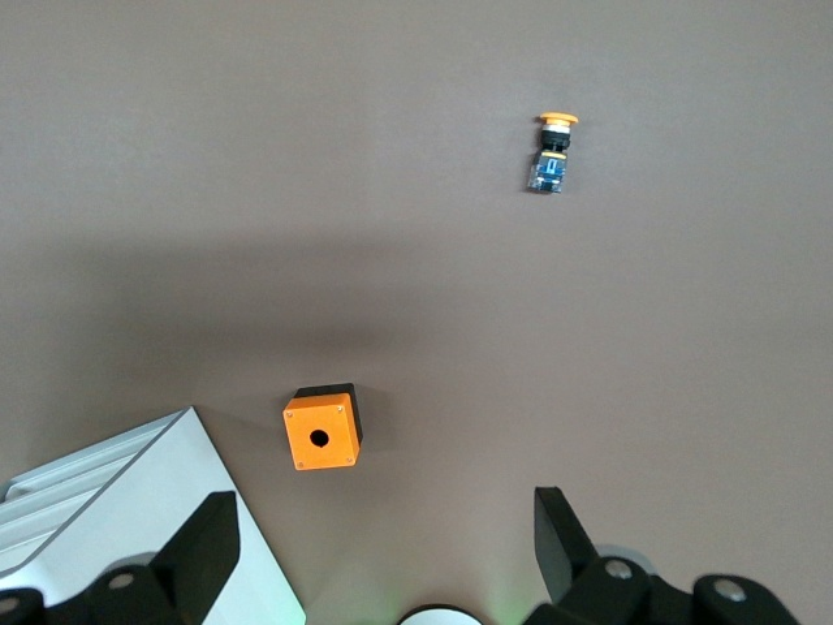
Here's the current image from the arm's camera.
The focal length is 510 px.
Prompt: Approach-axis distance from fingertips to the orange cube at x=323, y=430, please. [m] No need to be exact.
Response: ~0.40 meters

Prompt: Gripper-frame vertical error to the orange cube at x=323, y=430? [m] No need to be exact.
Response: down 0.12 meters

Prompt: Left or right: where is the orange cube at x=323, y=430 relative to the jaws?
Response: left

